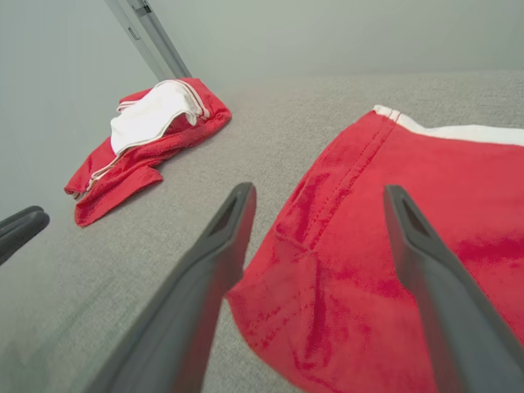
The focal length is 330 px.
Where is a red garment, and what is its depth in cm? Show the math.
Location: (130, 175)
Opposite edges: (75, 207), (213, 94)
Size in the image = √((213 − 75)² + (207 − 94)²) = 178 px
Actual size ≈ 19.8 cm
Depth = focal length × actual size ÷ size in the image = 330 × 19.8 ÷ 178 = 36.7 cm
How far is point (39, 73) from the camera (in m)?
0.746
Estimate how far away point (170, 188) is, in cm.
32.1
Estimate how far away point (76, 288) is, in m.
0.264
